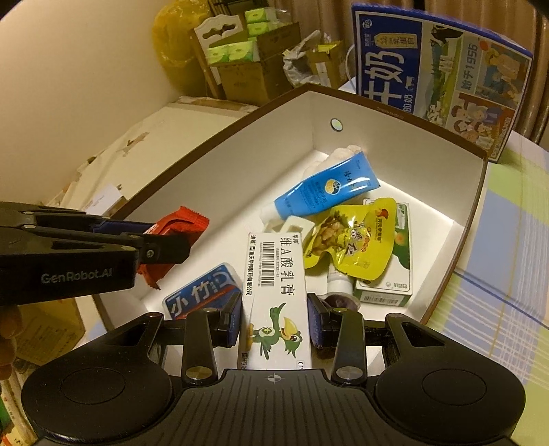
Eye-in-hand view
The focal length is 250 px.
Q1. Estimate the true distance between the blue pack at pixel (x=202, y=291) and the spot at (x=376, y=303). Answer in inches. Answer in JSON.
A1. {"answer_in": 6.8}

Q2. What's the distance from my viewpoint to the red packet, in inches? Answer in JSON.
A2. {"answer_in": 6.6}

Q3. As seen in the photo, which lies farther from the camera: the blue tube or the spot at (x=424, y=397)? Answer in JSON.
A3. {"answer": "blue tube"}

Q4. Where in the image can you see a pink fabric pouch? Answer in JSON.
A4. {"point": null}

